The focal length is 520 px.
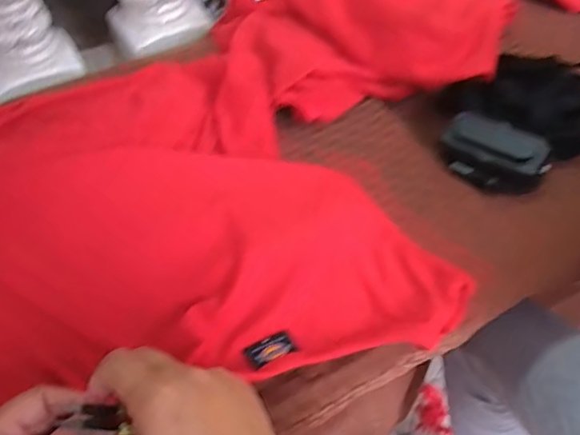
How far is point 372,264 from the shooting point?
1.518 ft

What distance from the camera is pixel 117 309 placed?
537mm

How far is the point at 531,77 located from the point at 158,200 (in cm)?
49.1

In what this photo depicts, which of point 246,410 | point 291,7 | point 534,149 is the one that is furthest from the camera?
point 291,7

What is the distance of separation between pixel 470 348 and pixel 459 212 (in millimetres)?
198

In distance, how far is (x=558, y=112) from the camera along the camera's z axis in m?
0.615

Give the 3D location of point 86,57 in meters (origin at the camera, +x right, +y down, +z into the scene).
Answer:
(-0.318, -0.250, 0.808)

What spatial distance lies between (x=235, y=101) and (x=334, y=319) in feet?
0.941

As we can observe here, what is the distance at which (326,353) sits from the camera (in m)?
0.413

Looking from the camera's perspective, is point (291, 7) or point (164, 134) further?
point (291, 7)

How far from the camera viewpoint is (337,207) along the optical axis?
1.637 ft

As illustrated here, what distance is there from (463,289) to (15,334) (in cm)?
40.7

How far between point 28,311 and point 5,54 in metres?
0.370

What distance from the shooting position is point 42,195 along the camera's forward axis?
44.6cm

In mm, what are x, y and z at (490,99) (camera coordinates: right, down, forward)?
(243, -143, 624)

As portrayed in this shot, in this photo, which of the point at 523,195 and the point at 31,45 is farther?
the point at 31,45

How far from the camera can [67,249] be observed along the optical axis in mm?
482

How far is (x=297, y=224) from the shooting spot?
47.1 cm

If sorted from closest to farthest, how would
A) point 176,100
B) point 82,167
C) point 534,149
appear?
point 82,167
point 534,149
point 176,100

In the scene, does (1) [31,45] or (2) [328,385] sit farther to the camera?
(1) [31,45]

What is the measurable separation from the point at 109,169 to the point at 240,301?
180 millimetres

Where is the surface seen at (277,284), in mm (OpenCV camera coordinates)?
(-11, 57, 439)

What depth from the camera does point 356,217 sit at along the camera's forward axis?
19.45 inches
